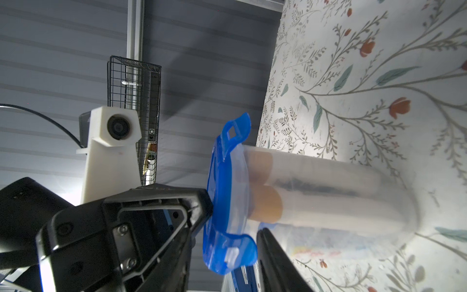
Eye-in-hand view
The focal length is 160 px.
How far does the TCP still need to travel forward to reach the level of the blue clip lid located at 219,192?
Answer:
0.4 in.
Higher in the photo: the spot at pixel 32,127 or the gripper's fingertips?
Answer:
The spot at pixel 32,127.
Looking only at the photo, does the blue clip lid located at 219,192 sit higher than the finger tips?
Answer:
Yes.
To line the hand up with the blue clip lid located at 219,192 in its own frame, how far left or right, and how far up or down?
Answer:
Left 0.2 in, up 0.8 in.
